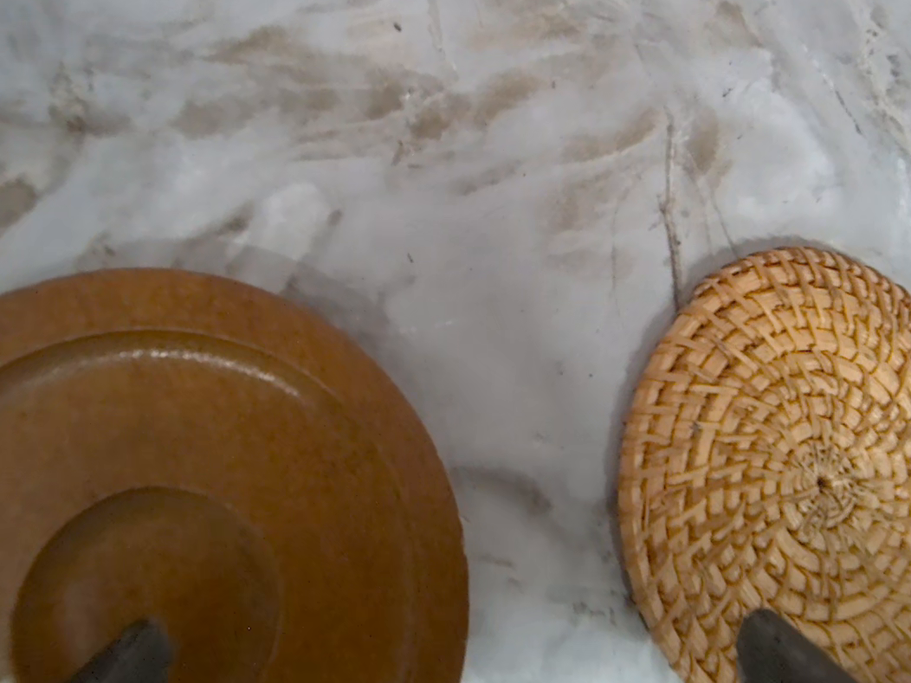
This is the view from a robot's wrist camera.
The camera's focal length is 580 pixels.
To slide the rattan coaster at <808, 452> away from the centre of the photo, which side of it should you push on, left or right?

Left.

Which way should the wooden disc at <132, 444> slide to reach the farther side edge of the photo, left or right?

Right.

